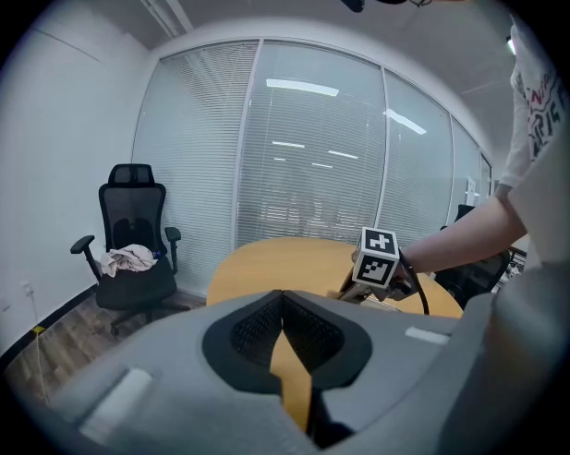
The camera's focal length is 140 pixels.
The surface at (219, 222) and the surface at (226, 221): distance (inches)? 2.6 in.
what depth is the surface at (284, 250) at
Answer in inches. 27.8 in.
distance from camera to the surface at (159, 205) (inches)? 33.8 in.
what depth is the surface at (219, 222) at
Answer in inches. 40.1 in.
